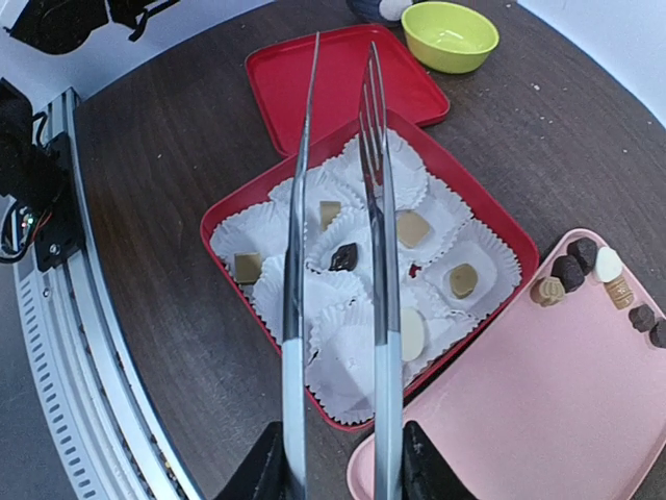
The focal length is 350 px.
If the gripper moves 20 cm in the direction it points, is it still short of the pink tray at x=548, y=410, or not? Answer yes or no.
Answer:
No
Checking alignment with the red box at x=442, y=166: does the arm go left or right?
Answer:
Right
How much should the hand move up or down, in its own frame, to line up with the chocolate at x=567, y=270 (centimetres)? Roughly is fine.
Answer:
3 cm down
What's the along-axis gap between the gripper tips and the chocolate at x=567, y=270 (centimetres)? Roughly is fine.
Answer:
Approximately 16 cm
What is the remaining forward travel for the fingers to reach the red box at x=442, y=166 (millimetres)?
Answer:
Approximately 213 mm
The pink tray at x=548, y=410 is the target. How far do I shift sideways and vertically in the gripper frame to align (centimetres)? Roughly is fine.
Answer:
17 cm right, then 13 cm down
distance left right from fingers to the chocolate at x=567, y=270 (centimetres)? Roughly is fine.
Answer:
19 cm right
